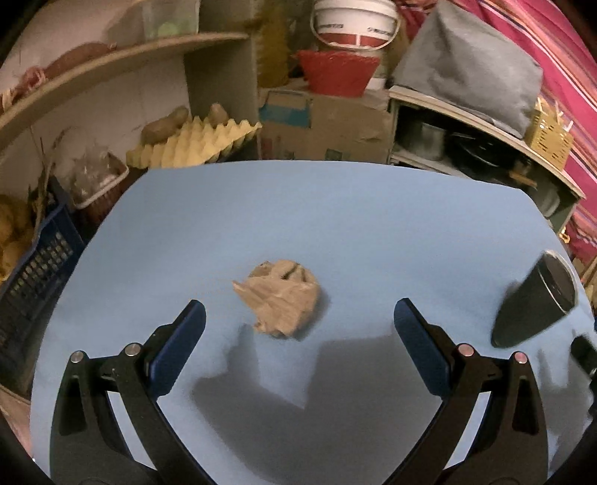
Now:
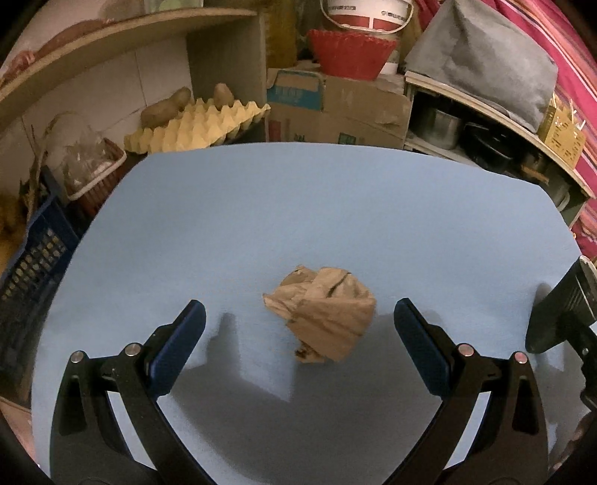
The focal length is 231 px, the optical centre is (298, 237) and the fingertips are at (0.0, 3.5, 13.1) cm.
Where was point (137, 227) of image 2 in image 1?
[138, 234]
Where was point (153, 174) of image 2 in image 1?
[153, 189]
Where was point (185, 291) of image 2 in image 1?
[184, 292]
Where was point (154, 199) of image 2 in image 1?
[154, 211]
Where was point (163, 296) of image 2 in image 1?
[162, 297]
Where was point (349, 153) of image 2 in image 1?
[335, 167]
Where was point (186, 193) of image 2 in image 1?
[181, 205]
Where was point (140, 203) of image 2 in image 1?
[141, 214]
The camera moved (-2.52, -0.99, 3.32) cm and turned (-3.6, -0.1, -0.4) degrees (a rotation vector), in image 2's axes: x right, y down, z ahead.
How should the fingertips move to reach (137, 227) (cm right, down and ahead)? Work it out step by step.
Same point in image 1: (138, 234)
Lens distortion: too large to triangulate
Depth by eye ≈ 17.9 cm
Right of the camera ≈ -15.2 cm
Down from the camera ≈ -1.0 cm
Offset = (right, down, depth) − fingertips = (-15.2, -1.0, 17.9) − (0.0, 3.5, 13.1) = (-15.2, -4.5, 4.8) cm
If I closed now, would that point be between the fingertips? no
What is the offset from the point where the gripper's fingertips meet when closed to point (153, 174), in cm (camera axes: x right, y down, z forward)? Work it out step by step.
Same point in image 1: (153, 189)
Lens distortion: too large to triangulate
Depth by eye ≈ 23.2 cm
Right of the camera ≈ -17.6 cm
Down from the camera ≈ -7.7 cm
Offset = (right, down, depth) − fingertips = (-17.6, -7.7, 23.2) − (0.0, 3.5, 13.1) = (-17.6, -11.2, 10.1) cm
If I closed now, would that point be between the fingertips? no
